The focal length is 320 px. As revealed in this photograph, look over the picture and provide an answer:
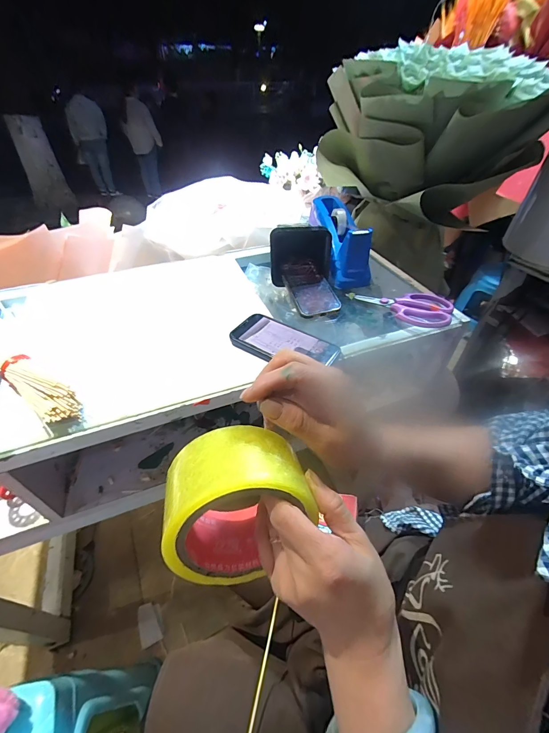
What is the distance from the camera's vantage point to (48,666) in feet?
2.550

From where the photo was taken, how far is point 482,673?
176mm

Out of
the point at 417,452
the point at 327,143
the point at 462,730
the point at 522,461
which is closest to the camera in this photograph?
the point at 462,730

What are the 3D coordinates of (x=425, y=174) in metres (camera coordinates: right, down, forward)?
(0.303, -0.384, 0.633)

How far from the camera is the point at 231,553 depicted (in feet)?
0.770

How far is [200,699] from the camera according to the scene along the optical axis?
14.77 inches

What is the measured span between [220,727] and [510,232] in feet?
3.554

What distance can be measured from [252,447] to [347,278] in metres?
0.454

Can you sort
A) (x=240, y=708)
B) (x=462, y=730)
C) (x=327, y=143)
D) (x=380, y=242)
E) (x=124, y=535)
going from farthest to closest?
(x=124, y=535) > (x=380, y=242) > (x=327, y=143) > (x=240, y=708) > (x=462, y=730)

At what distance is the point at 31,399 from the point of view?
1.241 feet

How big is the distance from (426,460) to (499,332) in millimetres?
662

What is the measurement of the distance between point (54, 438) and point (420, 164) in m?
0.760

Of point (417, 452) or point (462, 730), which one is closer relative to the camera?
point (462, 730)

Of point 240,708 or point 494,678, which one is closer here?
point 494,678

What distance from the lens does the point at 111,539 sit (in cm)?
102.5

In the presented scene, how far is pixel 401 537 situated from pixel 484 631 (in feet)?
0.897

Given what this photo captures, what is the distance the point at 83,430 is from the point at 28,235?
58.9 centimetres

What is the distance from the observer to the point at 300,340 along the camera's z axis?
0.471m

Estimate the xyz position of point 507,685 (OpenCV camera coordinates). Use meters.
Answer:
(0.120, 0.165, 0.164)

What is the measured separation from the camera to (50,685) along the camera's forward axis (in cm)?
47.0

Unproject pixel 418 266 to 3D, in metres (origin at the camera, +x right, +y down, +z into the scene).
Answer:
(0.394, -0.273, 0.866)

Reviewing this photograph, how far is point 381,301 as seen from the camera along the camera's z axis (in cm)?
54.8

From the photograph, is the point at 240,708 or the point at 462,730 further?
the point at 240,708
